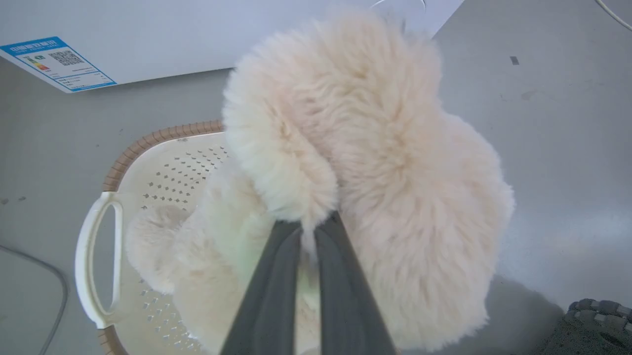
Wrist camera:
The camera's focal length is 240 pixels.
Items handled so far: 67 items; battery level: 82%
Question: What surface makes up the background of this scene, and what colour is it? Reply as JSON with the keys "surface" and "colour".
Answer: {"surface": "floor", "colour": "grey"}

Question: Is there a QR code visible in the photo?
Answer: Yes, there is one.

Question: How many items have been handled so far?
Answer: So far, 67 items have been handled.

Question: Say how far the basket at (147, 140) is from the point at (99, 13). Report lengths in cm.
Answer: 16.3 cm

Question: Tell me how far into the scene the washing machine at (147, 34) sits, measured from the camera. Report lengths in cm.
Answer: 29.8 cm

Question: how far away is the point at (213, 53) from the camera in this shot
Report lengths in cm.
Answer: 35.6 cm

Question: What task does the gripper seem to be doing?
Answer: Moving a fluffy cream item into or out of a basket

